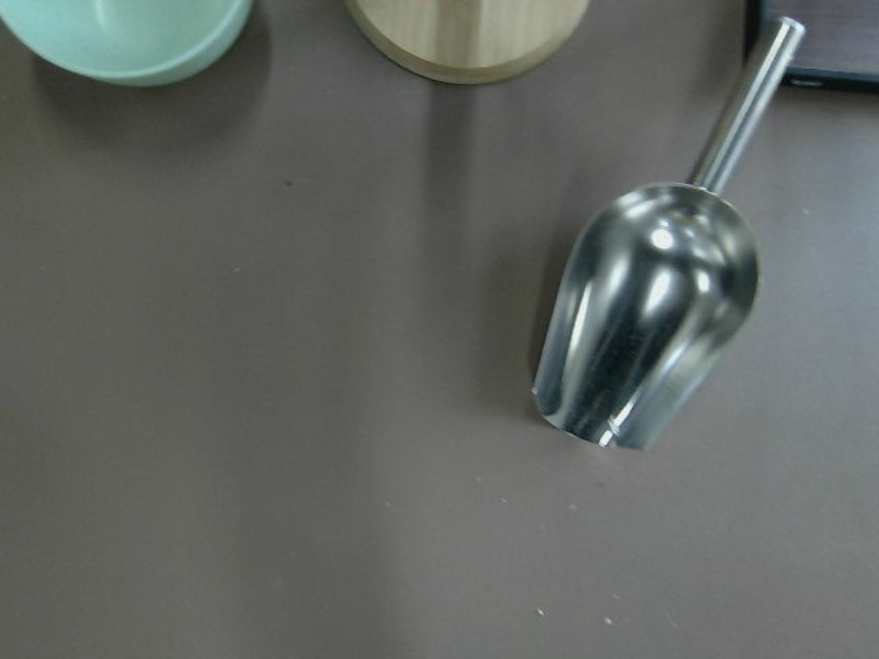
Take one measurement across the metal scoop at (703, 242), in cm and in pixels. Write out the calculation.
True span ≈ 8.1 cm
Opposite edges: (629, 192), (757, 279)
Span in the image = √((757 - 629)² + (279 - 192)²) = 155 px
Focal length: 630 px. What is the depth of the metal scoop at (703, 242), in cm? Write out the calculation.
Depth = focal length · true span / span in the image = 630 · 8.1 / 155 = 32.9 cm
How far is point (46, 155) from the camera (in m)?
0.362
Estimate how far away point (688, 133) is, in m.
0.371
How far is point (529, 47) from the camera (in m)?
0.359
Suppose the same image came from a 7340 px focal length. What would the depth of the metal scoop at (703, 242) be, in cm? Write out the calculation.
Depth = focal length · true span / span in the image = 7340 · 8.1 / 155 = 383.6 cm
